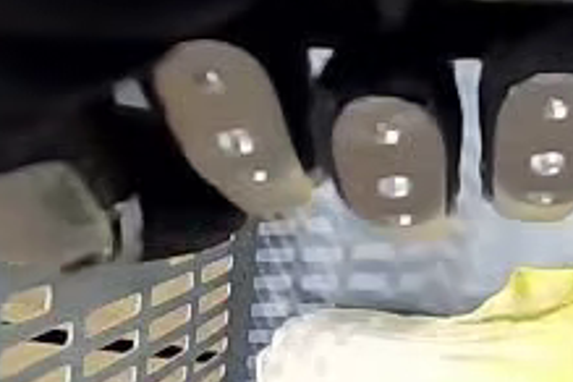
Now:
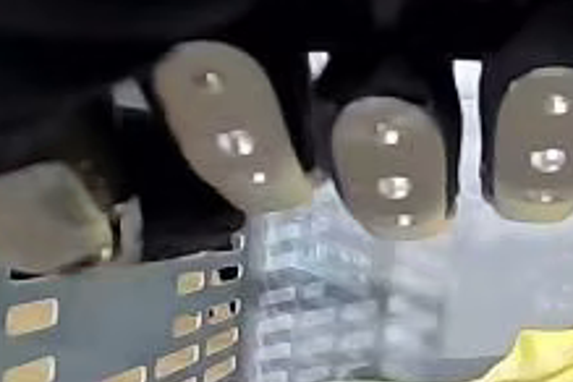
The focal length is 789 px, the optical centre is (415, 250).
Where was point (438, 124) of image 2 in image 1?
on the gripper
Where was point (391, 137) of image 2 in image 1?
on the gripper
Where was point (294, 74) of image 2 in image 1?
on the gripper
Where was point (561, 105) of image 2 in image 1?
on the gripper
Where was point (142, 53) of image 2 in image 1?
on the gripper
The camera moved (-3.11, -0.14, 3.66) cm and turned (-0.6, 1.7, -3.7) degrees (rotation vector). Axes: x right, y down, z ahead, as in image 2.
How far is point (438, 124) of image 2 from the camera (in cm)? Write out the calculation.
Match in image 1: it moves with the camera, so can't triangulate
Depth by eye ≈ 7.9 cm
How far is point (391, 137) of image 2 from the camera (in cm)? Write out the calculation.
Match in image 1: it moves with the camera, so can't triangulate
Depth by eye ≈ 8.0 cm
